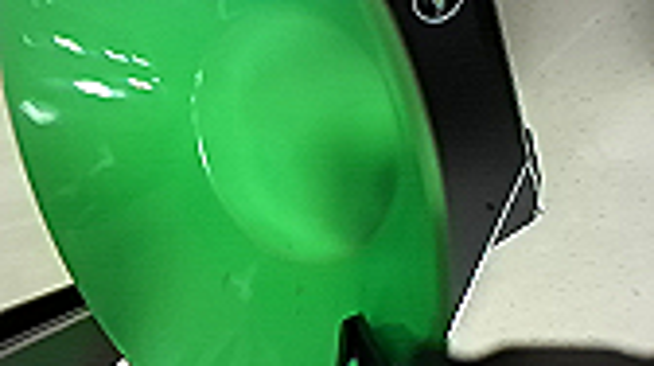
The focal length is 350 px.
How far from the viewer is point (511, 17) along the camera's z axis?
61.7cm

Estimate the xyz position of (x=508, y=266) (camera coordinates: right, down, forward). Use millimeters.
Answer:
(361, 167, 699)

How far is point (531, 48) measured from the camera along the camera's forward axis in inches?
24.25

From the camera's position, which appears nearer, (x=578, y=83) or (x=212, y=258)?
(x=212, y=258)

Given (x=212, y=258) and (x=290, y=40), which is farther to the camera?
(x=212, y=258)

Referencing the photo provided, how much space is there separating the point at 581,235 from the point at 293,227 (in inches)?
27.02

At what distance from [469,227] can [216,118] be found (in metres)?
0.34

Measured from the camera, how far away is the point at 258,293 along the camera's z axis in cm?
18.2

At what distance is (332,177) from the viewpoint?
162mm

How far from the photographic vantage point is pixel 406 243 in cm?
11.9

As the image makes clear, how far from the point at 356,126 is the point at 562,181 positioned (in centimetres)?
64.5

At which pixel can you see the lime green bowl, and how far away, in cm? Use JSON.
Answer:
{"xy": [243, 177], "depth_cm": 18.6}

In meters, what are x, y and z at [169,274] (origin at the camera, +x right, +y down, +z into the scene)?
(-0.085, 0.050, 0.191)

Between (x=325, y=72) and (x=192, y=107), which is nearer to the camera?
(x=325, y=72)

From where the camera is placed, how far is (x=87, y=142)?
0.611 feet

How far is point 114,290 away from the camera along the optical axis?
192mm

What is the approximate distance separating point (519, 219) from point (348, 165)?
1.309 feet

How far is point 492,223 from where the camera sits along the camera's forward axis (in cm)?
42.0
